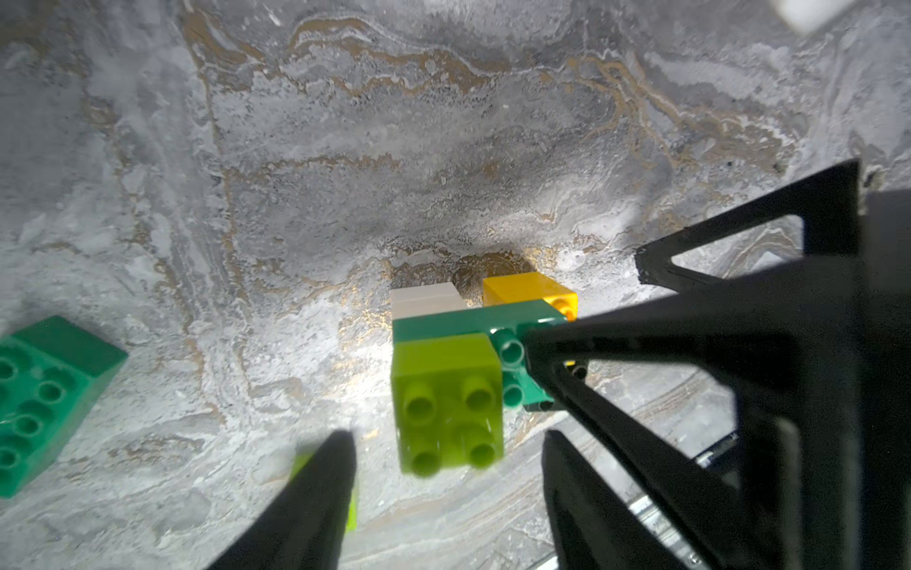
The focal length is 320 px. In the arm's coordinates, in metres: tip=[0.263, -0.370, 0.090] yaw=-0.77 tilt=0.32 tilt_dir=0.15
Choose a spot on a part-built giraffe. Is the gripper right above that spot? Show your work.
Part-built giraffe: pixel (445, 355)
Spot straight below the gripper: (449, 452)
Error right in the picture: about 0.000 m
Error up in the picture: about 0.028 m
Picture right, in the arm's axes = (cos(yaw), sin(yaw)) = (cos(-0.77), sin(-0.77)) = (0.718, -0.696)
Picture up, in the arm's axes = (-sin(yaw), cos(yaw)) = (0.696, 0.718)
Move = error right * picture right + error up * picture up = 0.000 * (0.718, -0.696) + 0.028 * (0.696, 0.718) = (0.019, 0.020) m
New position = tip + move = (0.263, -0.370) + (0.019, 0.020) = (0.282, -0.350) m
Length of the move = sqrt(0.019^2 + 0.020^2) = 0.028 m
Lined up (within 0.02 m)? 0.028 >= 0.02, so no
